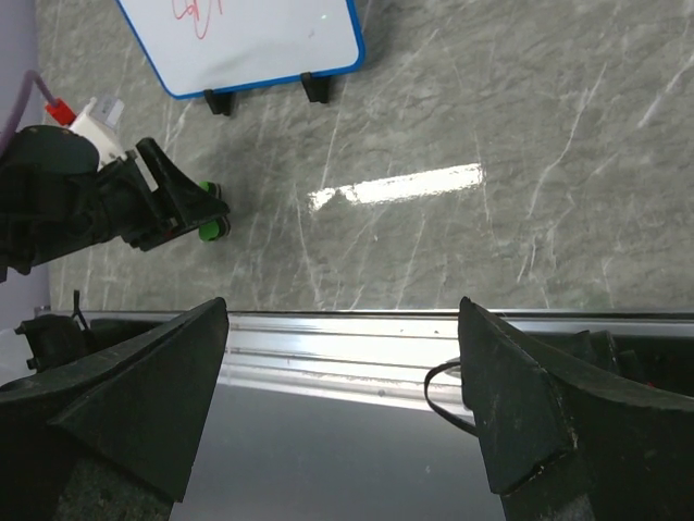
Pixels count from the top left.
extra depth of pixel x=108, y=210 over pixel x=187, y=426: 29.0 centimetres
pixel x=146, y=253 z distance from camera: 63.4 centimetres
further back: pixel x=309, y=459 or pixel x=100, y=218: pixel x=309, y=459
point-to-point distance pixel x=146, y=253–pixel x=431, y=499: 50.1 centimetres
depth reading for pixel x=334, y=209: 46.1 centimetres
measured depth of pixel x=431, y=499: 40.7 centimetres
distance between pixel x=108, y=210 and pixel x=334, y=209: 22.0 centimetres
